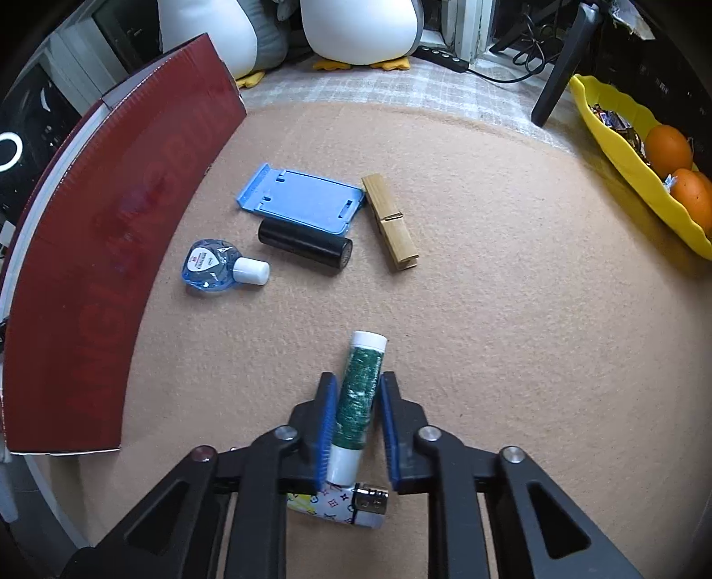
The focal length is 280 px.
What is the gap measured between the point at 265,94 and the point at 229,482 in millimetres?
323

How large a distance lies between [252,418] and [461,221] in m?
0.16

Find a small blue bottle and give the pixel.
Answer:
(217,266)

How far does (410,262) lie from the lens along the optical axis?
14.0cm

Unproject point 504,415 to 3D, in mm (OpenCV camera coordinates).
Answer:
(74, 61, 111)

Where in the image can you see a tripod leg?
(560,66)

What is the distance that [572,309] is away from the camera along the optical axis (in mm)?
124

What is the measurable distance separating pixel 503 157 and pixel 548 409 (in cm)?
17.0

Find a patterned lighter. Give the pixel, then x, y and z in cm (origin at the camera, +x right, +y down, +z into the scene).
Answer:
(342, 504), at (-0.6, 9.6, 9.6)

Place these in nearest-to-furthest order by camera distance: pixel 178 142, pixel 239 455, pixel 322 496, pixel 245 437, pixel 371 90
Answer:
pixel 239 455 < pixel 322 496 < pixel 245 437 < pixel 178 142 < pixel 371 90

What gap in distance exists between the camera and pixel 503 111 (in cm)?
18.6

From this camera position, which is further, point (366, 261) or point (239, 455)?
point (366, 261)

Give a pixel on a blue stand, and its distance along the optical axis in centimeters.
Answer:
(302, 197), 16.1 centimeters

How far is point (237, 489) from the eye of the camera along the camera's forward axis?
59 millimetres

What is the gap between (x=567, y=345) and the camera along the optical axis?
11.7cm

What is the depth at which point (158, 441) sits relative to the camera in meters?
0.12

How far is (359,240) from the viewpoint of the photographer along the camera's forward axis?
0.495ft

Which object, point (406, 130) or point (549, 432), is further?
point (406, 130)

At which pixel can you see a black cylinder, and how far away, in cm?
[305,242], 13.9 cm

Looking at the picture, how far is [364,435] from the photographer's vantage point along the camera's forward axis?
10.5cm

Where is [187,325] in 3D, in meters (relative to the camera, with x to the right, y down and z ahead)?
(-0.103, 0.021, 0.146)

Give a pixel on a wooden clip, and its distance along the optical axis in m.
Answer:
[389,221], 0.140 m

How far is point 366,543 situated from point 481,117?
1.006ft
